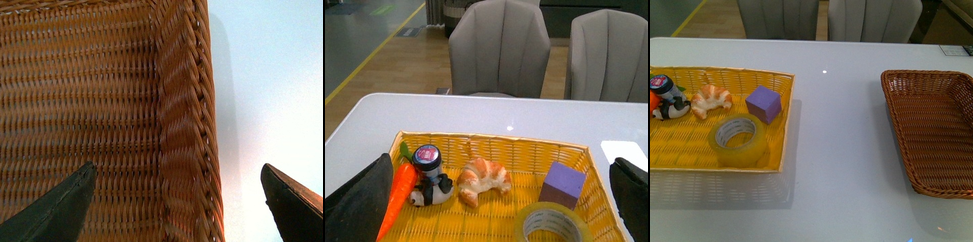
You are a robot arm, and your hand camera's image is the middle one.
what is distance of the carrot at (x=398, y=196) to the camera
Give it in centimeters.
About 43.2 cm

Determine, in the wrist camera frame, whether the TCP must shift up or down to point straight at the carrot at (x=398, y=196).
Down

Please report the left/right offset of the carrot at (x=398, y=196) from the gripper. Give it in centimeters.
Left 12.8 cm

